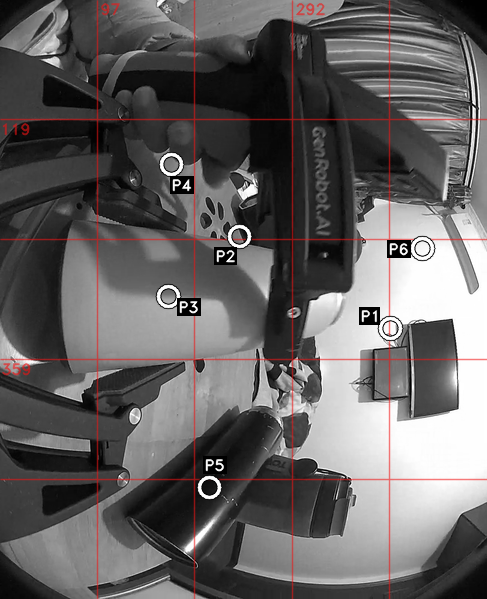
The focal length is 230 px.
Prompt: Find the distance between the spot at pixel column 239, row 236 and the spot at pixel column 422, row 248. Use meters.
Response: Approximately 2.220 metres.

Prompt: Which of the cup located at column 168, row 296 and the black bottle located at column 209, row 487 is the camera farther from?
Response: The black bottle.

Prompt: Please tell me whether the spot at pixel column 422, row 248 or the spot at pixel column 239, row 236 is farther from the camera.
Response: The spot at pixel column 422, row 248.

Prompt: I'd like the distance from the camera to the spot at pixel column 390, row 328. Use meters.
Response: Approximately 1.563 metres.

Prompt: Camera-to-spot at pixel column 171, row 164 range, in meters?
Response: Approximately 0.202 metres.

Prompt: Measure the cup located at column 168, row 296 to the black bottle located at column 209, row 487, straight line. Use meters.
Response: Approximately 0.152 metres.

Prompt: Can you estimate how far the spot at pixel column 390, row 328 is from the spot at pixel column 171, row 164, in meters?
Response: Approximately 1.930 metres.

